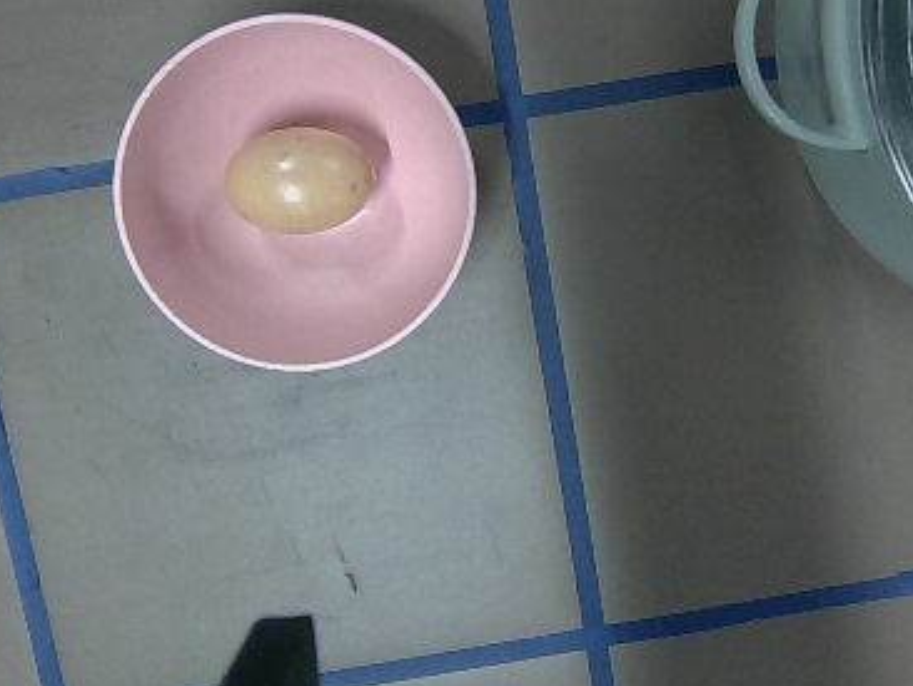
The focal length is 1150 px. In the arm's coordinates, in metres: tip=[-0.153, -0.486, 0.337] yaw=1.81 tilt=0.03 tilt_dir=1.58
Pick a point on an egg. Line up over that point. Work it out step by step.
Egg: pixel (300, 180)
Spot straight below the gripper: (578, 268)
Error right in the image ≈ -0.107 m
Error up in the image ≈ 0.044 m
Image right, in the arm's axes = (cos(yaw), sin(yaw)) = (cos(1.81), sin(1.81)) = (-0.237, 0.972)
Image up, in the arm's axes = (-sin(yaw), cos(yaw)) = (-0.972, -0.237)
Move = error right × image right + error up × image up = -0.107 × (-0.237, 0.972) + 0.044 × (-0.972, -0.237) = (-0.017, -0.114) m
Goal = tip + move = (-0.153, -0.486) + (-0.017, -0.114) = (-0.170, -0.600) m
Length of the move = √((-0.017)² + (-0.114)²) = 0.115 m
Lined up to begin with (within 0.02 m)? 0.115 ≥ 0.02, so no
